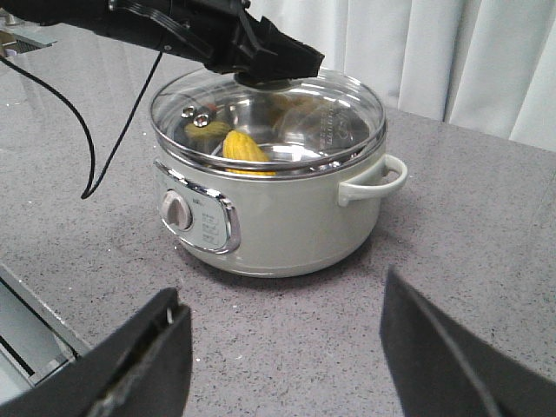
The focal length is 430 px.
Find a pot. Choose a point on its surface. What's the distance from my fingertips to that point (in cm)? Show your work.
Where the fingertips would meet: at (286, 315), depth ≈ 11.7 cm
Pot: at (270, 218), depth ≈ 37.1 cm
Ahead = object depth - fingertip depth = 37.1 - 11.7 = 25.4 cm
Right of the fingertips ≈ -0.7 cm
Down from the fingertips ≈ -1.5 cm
Straight-line distance = sqrt(ahead^2 + right^2 + down^2) = sqrt(25.4^2 + (-0.7)^2 + (-1.5)^2) = 25.5 cm
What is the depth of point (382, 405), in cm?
33.5
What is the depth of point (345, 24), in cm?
76.5
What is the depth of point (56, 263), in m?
0.463
